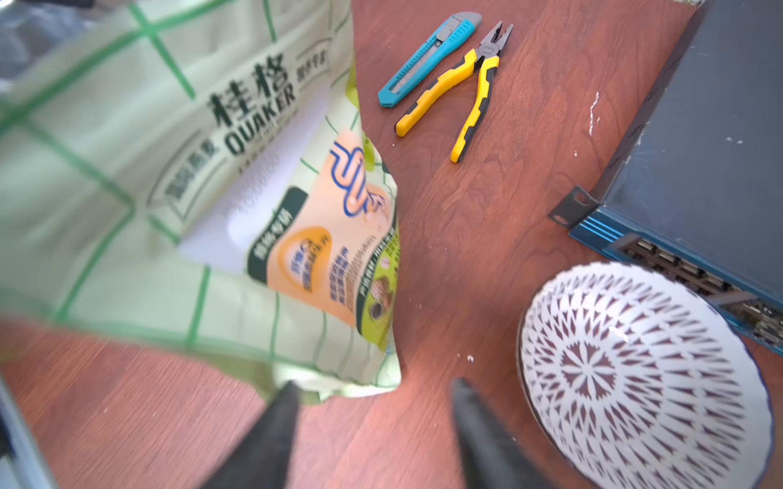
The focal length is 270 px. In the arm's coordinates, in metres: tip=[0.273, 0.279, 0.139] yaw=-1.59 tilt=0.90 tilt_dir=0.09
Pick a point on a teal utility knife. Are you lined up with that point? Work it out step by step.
Teal utility knife: pixel (463, 23)
Going straight down, the gripper lands at: (400, 384)
Error right in the image: about 0.085 m
Error up in the image: about 0.369 m
Image right, in the arm's axes = (cos(yaw), sin(yaw)) = (cos(-1.59), sin(-1.59)) = (-0.019, -1.000)
Image up, in the arm's axes = (-sin(yaw), cos(yaw)) = (1.000, -0.019)
Move = error right * image right + error up * image up = 0.085 * (-0.019, -1.000) + 0.369 * (1.000, -0.019) = (0.367, -0.092) m
Goal = tip + move = (0.273, 0.279) + (0.367, -0.092) = (0.640, 0.187) m
Distance to move = sqrt(0.367^2 + (-0.092)^2) = 0.378 m
Lined up (within 0.02 m)? 0.378 >= 0.02, so no
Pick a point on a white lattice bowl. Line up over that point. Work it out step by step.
White lattice bowl: pixel (645, 388)
Going straight down, the gripper lands at: (400, 384)
Error right in the image: about 0.157 m
Error up in the image: about 0.002 m
Image right, in the arm's axes = (cos(yaw), sin(yaw)) = (cos(-1.59), sin(-1.59)) = (-0.019, -1.000)
Image up, in the arm's axes = (-sin(yaw), cos(yaw)) = (1.000, -0.019)
Move = error right * image right + error up * image up = 0.157 * (-0.019, -1.000) + 0.002 * (1.000, -0.019) = (-0.001, -0.157) m
Goal = tip + move = (0.273, 0.279) + (-0.001, -0.157) = (0.272, 0.122) m
Distance to move = sqrt((-0.001)^2 + (-0.157)^2) = 0.157 m
Lined up to begin with (within 0.02 m)? 0.157 >= 0.02, so no
